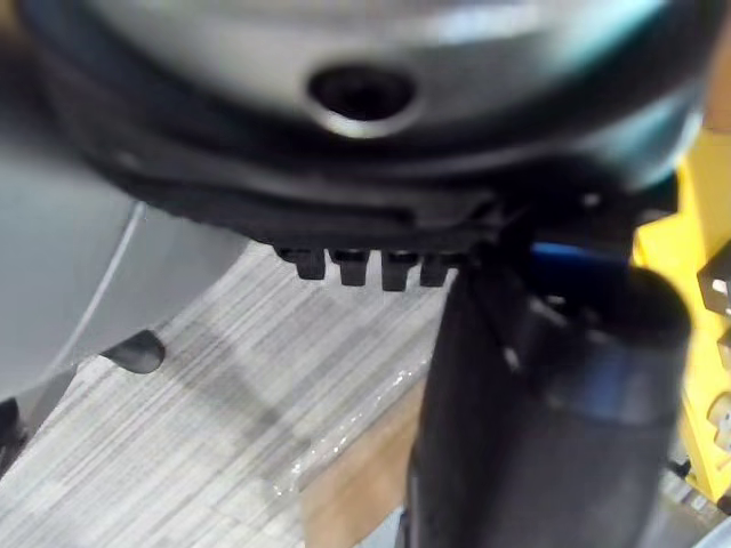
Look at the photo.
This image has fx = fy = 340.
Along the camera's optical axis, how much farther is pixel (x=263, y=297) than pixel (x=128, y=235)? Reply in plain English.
Measured from the camera, pixel (x=263, y=297) sits behind pixel (x=128, y=235) by 56.1 centimetres.
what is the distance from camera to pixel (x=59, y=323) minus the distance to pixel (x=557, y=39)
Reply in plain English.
The camera's distance to pixel (x=59, y=323) is greater than its distance to pixel (x=557, y=39) by 9.3 centimetres.
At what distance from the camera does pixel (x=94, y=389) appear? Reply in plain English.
Looking through the camera, pixel (x=94, y=389) is about 64.4 centimetres away.
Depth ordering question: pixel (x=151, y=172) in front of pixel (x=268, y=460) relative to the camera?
yes
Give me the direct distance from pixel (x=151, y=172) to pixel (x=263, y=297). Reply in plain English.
Pixel (x=151, y=172) and pixel (x=263, y=297) sit about 66.8 centimetres from each other.
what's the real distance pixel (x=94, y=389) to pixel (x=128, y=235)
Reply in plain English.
Pixel (x=128, y=235) lies at a distance from pixel (x=94, y=389) of about 71.7 centimetres.
